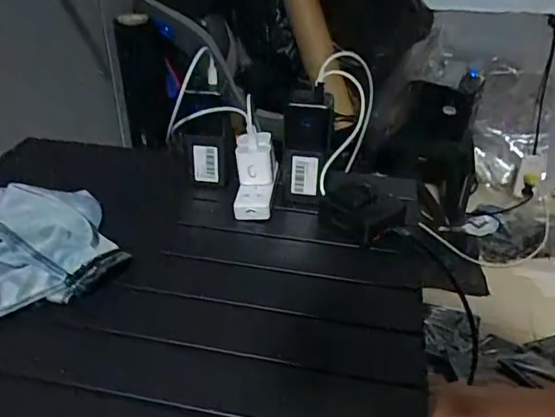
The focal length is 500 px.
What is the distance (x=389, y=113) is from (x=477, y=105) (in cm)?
30.6

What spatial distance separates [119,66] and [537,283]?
3.779 feet

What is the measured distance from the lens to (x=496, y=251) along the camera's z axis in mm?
1232

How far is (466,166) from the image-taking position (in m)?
1.432

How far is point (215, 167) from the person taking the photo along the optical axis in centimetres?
63.2

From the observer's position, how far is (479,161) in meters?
1.463

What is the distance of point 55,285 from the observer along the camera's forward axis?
1.504ft

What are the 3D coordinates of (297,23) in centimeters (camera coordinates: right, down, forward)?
(5.3, -47.7, 128.3)

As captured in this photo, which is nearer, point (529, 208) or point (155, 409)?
point (155, 409)

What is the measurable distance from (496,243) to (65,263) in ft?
3.578

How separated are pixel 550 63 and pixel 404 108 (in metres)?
0.451

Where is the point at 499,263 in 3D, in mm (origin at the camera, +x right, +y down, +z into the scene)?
(540, 135, 1210)

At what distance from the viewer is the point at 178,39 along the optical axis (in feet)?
3.920

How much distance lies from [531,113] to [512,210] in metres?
0.333

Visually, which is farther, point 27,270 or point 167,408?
point 27,270

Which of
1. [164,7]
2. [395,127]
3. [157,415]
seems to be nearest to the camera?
[157,415]

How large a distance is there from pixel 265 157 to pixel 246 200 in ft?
0.187

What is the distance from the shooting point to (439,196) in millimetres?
1424

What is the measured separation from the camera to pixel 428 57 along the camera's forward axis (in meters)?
1.269

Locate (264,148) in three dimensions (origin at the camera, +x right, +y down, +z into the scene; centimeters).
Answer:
(-1.6, -7.4, 60.5)

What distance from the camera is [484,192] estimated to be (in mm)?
1454

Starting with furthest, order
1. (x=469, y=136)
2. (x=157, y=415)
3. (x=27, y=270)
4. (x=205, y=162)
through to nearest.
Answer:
(x=469, y=136) → (x=205, y=162) → (x=27, y=270) → (x=157, y=415)

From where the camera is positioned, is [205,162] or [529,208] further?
[529,208]
